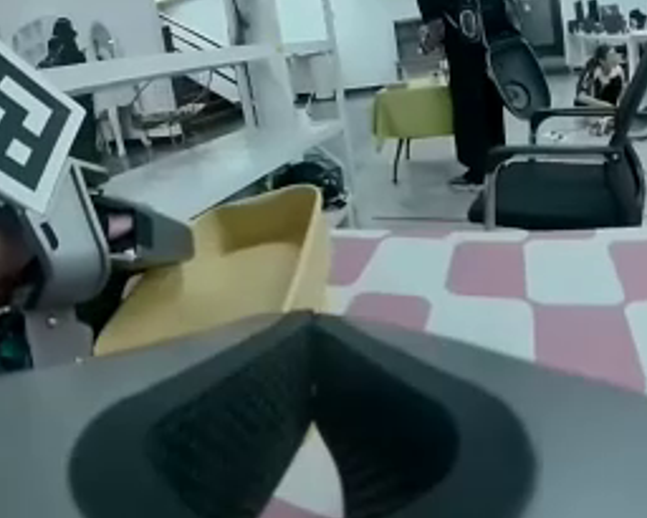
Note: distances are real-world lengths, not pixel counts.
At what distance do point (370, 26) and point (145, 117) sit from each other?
12.159 ft

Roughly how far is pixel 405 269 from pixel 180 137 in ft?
13.138

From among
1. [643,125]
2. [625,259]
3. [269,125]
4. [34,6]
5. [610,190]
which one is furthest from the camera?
[34,6]

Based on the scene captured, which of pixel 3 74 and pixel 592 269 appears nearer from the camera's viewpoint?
pixel 3 74

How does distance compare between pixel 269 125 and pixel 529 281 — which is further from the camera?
pixel 269 125

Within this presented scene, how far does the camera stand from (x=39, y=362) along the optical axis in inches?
5.48

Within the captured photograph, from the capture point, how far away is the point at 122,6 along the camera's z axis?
3.133m

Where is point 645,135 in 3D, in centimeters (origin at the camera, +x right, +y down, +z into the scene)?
(250.0, -76.8, 233.3)

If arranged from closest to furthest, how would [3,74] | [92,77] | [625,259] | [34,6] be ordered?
[3,74] < [625,259] < [92,77] < [34,6]

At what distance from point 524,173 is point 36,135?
49.57 inches

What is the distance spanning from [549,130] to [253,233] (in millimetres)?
3347

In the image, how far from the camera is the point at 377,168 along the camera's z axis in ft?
9.529

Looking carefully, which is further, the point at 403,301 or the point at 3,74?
the point at 403,301

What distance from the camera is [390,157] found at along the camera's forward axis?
3061 mm

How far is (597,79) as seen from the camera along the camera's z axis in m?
2.784

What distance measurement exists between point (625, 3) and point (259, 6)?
4951 mm

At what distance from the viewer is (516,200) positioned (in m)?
1.048

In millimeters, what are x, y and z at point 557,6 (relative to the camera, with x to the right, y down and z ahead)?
(3124, -3042, 3720)

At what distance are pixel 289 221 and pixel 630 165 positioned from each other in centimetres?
129.1

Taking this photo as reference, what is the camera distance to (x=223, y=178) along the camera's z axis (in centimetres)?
117.4

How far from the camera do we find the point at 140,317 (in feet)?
0.718

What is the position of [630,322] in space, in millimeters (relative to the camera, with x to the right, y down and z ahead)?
(205, 56, 230)

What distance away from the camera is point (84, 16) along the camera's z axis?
3.296 meters
